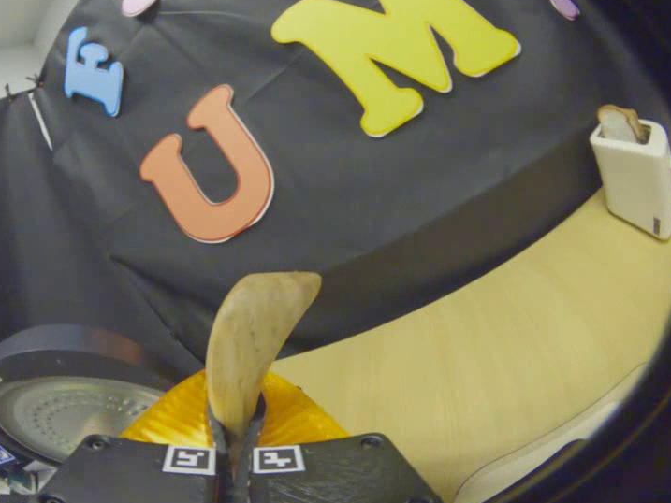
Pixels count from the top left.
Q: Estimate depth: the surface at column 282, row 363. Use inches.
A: approx. 26.7 inches
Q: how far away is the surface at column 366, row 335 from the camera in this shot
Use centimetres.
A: approx. 62.3 centimetres
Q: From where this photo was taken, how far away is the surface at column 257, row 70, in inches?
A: approx. 19.2 inches
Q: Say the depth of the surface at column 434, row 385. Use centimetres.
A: approx. 41.3 centimetres
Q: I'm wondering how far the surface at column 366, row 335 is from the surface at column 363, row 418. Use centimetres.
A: approx. 22.6 centimetres
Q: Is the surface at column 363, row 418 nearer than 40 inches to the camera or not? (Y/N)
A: Y
